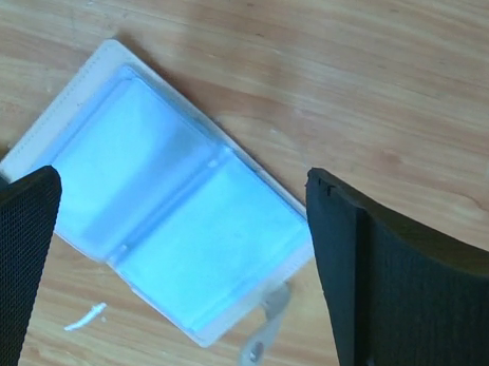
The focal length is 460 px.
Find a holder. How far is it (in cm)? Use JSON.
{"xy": [180, 178], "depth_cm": 24.5}
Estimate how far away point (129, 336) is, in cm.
27.9
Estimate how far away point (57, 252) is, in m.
0.264
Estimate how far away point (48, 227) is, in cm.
13.8
